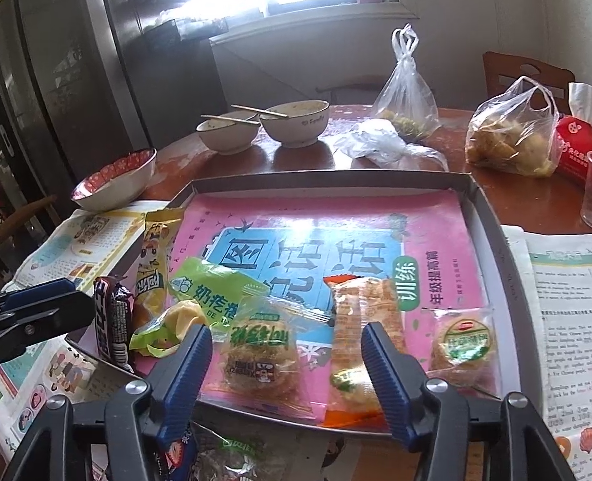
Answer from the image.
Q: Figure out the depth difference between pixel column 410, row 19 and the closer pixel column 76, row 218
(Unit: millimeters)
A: 454
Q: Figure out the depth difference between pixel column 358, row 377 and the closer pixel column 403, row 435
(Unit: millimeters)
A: 62
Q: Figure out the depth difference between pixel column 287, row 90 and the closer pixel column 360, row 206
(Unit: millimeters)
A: 935
